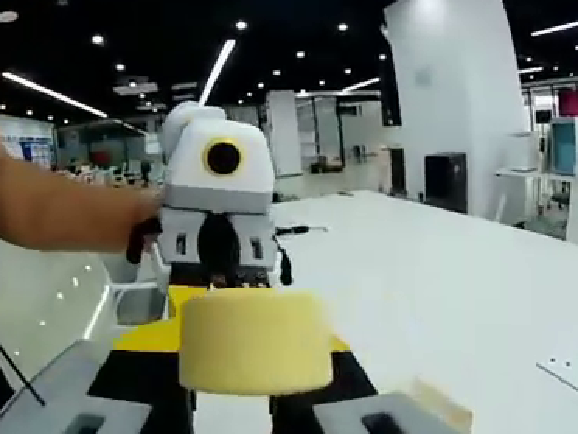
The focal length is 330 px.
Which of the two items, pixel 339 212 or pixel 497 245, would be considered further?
pixel 339 212

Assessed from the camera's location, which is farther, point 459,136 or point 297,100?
point 297,100

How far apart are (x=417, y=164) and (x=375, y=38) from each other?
2312 mm

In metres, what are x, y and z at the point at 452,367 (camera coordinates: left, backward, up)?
(-0.281, -0.460, -0.255)

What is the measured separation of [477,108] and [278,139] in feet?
12.023

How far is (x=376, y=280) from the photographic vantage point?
82.8 centimetres

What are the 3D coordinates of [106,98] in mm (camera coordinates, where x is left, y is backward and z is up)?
(3340, -5107, 2154)

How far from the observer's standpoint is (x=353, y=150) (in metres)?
5.677

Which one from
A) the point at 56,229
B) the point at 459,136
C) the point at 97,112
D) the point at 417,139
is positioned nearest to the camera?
the point at 56,229

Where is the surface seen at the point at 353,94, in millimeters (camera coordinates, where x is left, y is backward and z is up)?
(-1197, -5469, 2124)

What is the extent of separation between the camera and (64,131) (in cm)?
508.3

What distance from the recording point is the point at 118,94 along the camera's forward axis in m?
5.041

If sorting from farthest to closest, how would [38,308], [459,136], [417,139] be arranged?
[417,139] > [459,136] > [38,308]

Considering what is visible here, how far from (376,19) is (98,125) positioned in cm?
512.6

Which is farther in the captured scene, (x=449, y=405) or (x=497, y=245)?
(x=497, y=245)

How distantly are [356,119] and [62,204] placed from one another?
5.730 metres

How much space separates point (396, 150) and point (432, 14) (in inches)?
65.01

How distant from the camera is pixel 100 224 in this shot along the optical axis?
0.878 ft

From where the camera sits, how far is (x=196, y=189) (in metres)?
0.215

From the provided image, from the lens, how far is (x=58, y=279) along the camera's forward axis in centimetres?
279.9

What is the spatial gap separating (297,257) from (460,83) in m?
2.513

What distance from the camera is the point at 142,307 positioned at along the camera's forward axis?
4.347 ft

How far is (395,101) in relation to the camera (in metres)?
3.570
